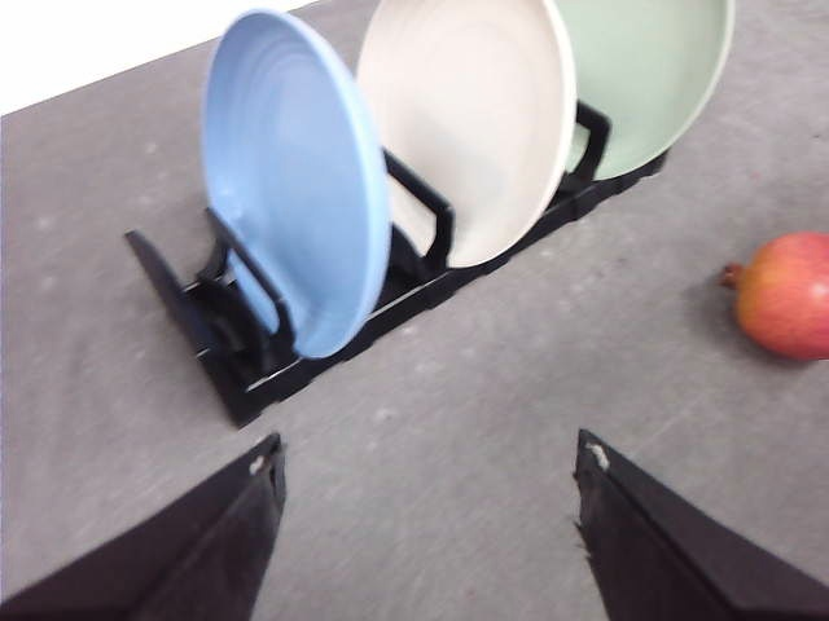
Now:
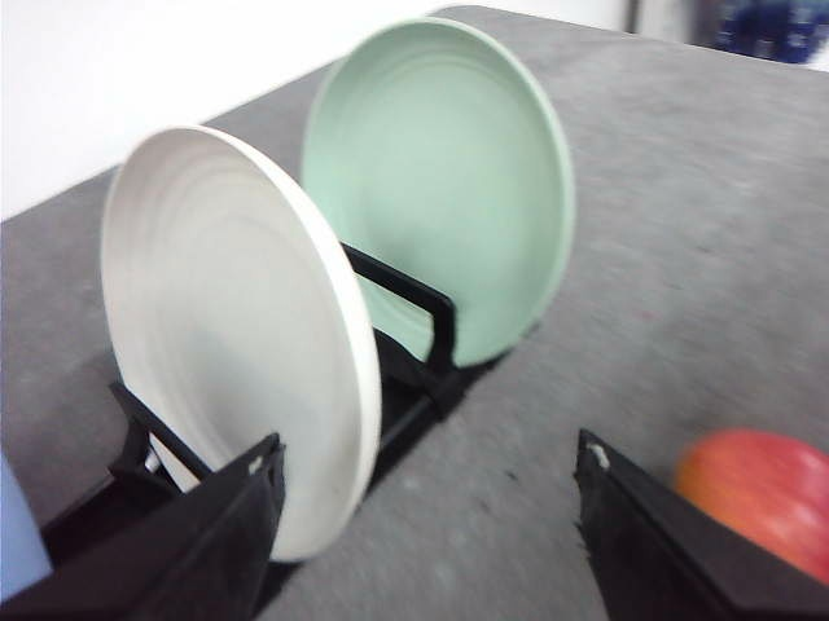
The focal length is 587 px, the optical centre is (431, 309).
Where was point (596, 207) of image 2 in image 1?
[731, 89]
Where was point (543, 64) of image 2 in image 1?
out of view
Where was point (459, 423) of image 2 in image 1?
[586, 223]
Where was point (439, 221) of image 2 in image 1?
[606, 63]
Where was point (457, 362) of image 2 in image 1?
[599, 174]
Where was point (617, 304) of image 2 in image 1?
[731, 164]
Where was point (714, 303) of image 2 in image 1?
[814, 175]
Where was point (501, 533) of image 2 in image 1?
[609, 290]
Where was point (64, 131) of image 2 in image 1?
out of view
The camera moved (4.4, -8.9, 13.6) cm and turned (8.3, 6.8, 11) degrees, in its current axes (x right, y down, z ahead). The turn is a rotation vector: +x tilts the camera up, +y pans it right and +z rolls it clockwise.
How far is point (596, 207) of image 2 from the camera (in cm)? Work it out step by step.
Match in image 1: (731, 89)
Lens distortion: small
Corrected for the turn = (731, 89) rotated by (-8.3, -6.8, -11) degrees = (602, 148)
Shift in y = 148 - 207 = -59 px
Pixels from centre = 148 - 309 = -161 px
Depth = (focal length * move down - pixels from centre * move ahead) / shift = (587 * (-8.9) - (-161) * 13.6) / (-59) = (-5224.3 - (-2189.6)) / (-59) = -3034.7 / (-59) = 51.4 cm
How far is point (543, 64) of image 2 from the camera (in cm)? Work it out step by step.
Match in image 1: out of view, so can't triangulate
Depth by eye ≈ 74.9 cm
